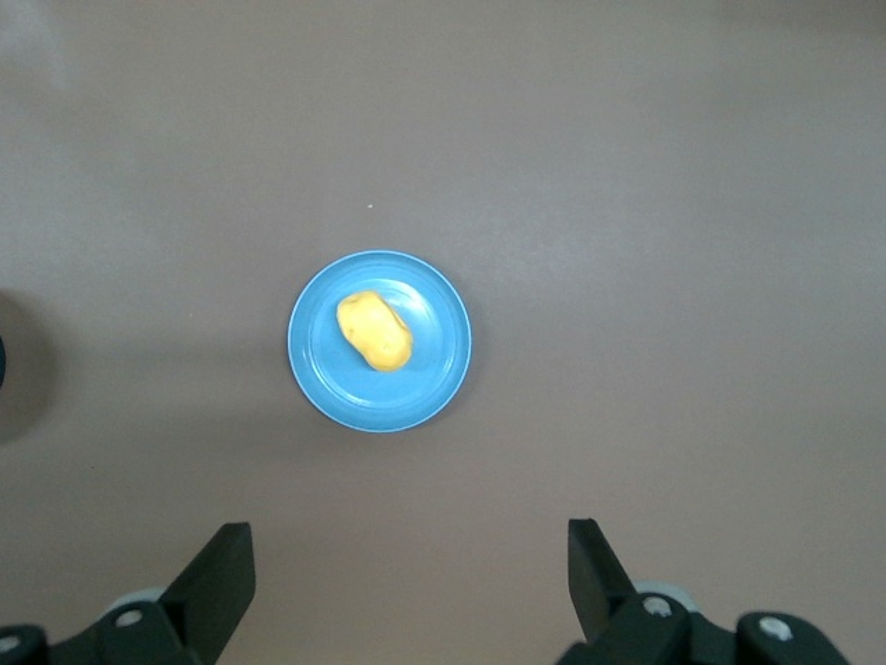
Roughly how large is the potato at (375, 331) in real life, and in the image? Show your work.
Physical size ≈ 9.3 cm
Edges: (345, 297), (405, 364)
Size in the image = √((405 - 345)² + (364 - 297)²) = 90 px
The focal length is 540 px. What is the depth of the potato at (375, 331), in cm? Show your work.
Distance = focal length · physical size / size in the image = 540 · 9.3 / 90 = 55.8 cm
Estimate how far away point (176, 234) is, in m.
0.58
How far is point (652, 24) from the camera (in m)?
0.58
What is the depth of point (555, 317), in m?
0.60
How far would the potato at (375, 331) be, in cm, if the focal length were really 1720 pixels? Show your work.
Distance = focal length · physical size / size in the image = 1720 · 9.3 / 90 = 177.7 cm
